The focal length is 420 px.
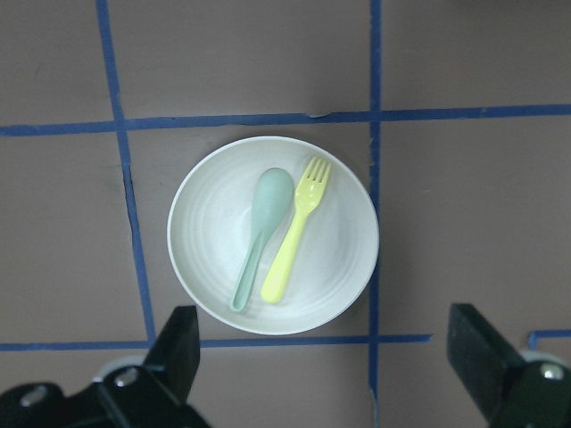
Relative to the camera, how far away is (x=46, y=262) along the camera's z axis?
0.433 meters

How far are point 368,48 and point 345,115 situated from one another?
61 mm

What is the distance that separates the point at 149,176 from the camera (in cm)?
40.8

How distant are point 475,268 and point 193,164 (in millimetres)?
305

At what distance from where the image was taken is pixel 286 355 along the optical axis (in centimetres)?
46.4

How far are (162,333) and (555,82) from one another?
0.407 metres

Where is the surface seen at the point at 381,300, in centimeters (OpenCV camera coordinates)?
(9.4, 9.4, 44.3)

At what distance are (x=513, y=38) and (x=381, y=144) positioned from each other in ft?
0.477

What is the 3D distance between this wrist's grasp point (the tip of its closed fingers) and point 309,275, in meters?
0.279

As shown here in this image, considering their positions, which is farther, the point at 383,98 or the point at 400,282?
the point at 400,282

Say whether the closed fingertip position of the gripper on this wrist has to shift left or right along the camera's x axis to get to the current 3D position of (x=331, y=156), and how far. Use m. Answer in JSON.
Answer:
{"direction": "right", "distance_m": 0.024}

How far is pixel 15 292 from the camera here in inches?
17.43

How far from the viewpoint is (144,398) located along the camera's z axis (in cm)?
9.1

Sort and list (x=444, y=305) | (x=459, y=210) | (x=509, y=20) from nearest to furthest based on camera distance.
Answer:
(x=509, y=20) < (x=459, y=210) < (x=444, y=305)

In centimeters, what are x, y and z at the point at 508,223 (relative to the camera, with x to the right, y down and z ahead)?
(21.5, 1.1, 41.6)

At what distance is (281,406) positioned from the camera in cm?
48.2

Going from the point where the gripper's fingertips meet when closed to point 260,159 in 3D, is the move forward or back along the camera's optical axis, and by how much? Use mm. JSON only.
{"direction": "forward", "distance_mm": 243}

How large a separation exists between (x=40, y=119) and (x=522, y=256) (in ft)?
1.612

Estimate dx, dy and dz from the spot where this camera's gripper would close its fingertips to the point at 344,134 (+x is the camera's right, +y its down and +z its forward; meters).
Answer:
(0.038, -0.113, 0.235)

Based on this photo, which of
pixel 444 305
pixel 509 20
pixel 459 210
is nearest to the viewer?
pixel 509 20

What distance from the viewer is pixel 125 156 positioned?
402 millimetres

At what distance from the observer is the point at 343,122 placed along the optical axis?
1.283 ft

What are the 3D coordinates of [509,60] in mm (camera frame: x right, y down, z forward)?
(195, -137, 373)

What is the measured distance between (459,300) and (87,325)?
1.312 feet

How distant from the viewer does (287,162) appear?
0.403 metres

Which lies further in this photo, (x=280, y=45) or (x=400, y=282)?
(x=400, y=282)

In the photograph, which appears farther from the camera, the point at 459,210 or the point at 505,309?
the point at 505,309
